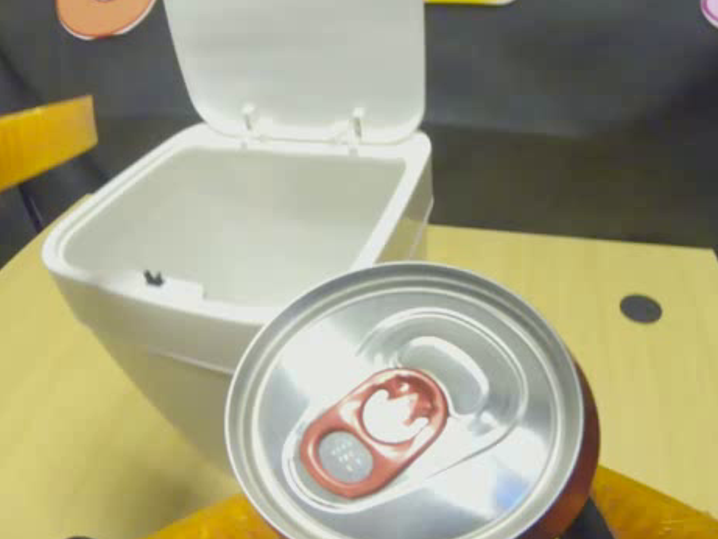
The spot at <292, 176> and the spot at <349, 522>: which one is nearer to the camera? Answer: The spot at <349, 522> is in front.
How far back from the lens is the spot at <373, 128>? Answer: That's 12.8 inches.
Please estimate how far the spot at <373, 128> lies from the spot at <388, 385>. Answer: That's roughly 10.7 inches.
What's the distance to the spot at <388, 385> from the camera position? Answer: Roughly 3.4 inches.
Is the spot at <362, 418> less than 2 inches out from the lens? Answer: No
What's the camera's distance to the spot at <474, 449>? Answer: Close to 3.1 inches.
